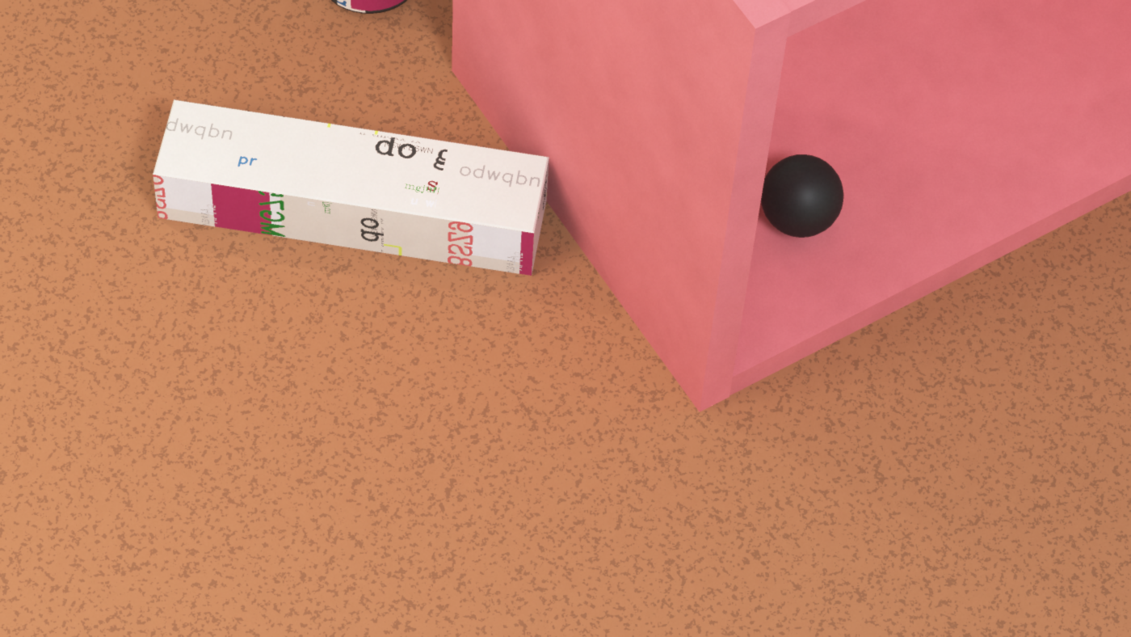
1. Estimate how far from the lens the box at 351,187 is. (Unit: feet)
about 5.0 ft
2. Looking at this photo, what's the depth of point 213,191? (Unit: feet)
about 5.0 ft
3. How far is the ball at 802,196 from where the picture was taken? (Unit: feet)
about 5.0 ft
